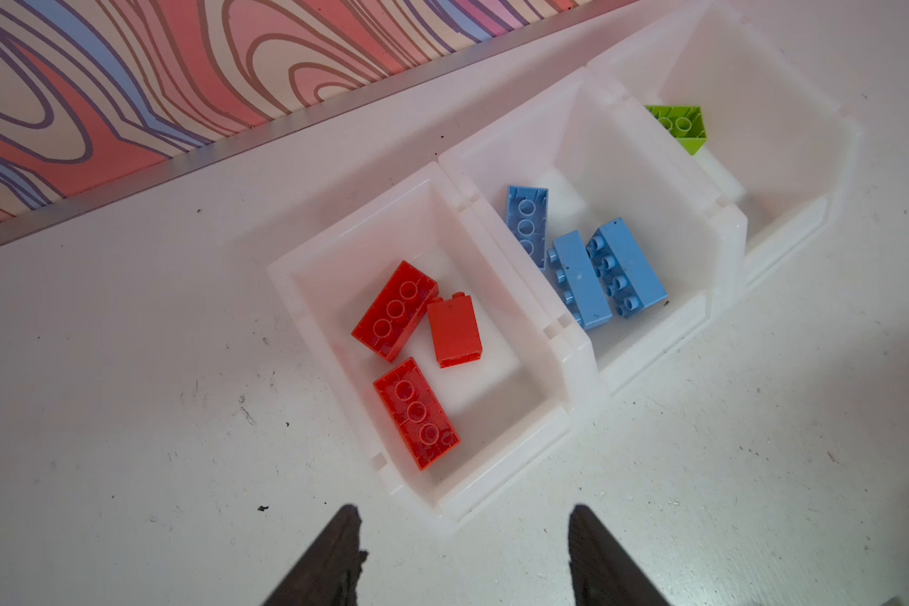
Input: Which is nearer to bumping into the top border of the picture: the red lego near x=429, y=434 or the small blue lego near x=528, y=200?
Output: the small blue lego
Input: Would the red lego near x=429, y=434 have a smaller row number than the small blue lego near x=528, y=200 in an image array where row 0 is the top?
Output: no
